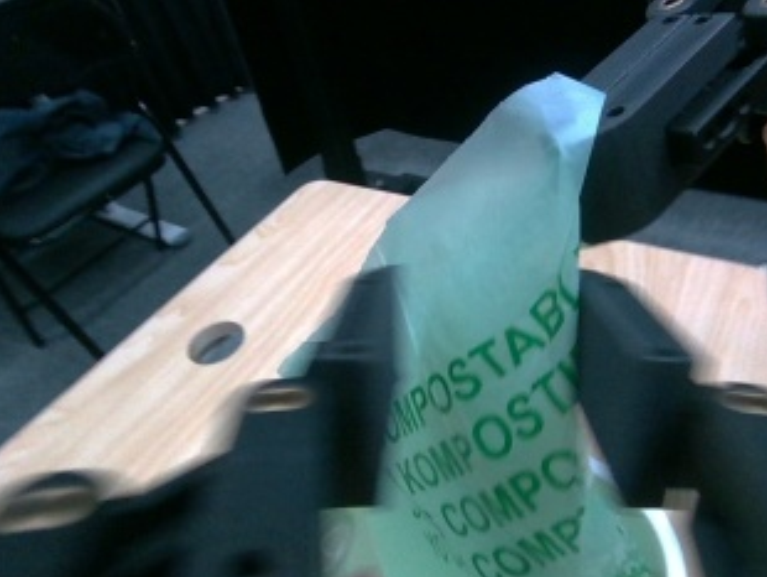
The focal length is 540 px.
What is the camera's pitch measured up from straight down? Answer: 48°
